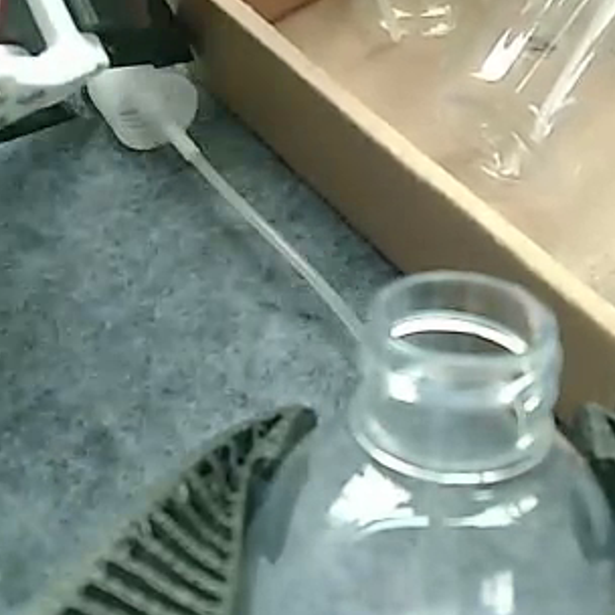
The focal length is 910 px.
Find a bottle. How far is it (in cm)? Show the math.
Pixel: (433, 539)
Edge pixels: (259, 506), (607, 506)
Span in the image = 607 − 259 = 348 px
True span ≈ 4.0 cm
Distance from the camera = focal length × true span ÷ span in the image = 910 × 4.0 ÷ 348 = 10.5 cm
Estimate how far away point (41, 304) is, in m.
0.211
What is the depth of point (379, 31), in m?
0.263
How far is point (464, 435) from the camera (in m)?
0.102
